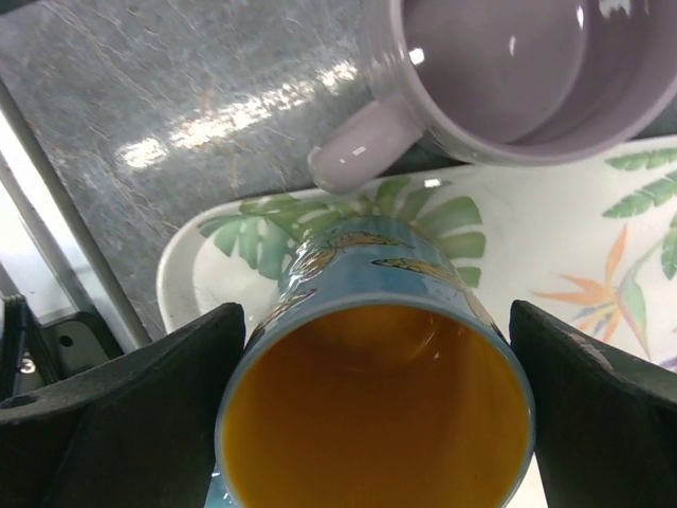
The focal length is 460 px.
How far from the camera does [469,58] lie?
0.642 ft

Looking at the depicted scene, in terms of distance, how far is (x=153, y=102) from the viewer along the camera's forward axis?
8.28 inches

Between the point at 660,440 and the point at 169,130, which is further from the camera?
the point at 169,130

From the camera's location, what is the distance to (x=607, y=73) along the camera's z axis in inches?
6.58

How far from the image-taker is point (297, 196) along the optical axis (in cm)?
21.6

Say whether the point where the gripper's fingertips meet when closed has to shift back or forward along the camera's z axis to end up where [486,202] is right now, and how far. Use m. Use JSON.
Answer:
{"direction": "forward", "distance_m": 0.066}

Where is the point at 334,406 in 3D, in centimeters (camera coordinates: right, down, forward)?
(-0.1, 5.0, 14.9)

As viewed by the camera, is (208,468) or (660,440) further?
(208,468)

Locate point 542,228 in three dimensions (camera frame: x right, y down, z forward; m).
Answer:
(0.101, -0.013, 0.217)

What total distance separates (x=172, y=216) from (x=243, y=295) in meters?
0.051

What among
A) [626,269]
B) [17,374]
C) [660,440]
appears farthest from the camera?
[17,374]

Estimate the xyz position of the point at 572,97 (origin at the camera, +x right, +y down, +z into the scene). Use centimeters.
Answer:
(10.2, -6.8, 19.0)

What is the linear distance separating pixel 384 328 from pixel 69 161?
0.164 metres

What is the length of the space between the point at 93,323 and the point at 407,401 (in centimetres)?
17.3

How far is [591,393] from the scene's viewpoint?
0.087 metres

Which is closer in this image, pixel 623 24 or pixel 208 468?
pixel 208 468

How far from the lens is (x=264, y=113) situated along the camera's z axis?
21.0 centimetres

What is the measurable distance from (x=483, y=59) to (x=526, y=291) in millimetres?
114

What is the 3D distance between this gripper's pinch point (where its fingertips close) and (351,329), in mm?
22

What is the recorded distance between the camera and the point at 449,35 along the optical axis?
0.632ft

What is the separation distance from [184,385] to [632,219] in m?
0.216

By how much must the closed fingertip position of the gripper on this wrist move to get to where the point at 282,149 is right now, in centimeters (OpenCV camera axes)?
(-3.7, -6.7, 6.6)

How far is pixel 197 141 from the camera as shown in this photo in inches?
8.45

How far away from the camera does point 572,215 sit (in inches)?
8.45

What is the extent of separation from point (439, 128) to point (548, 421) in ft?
0.280

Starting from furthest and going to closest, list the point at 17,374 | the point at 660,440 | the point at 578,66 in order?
the point at 17,374
the point at 578,66
the point at 660,440

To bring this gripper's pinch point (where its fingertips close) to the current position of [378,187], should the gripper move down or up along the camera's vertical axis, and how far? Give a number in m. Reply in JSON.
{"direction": "up", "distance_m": 0.050}
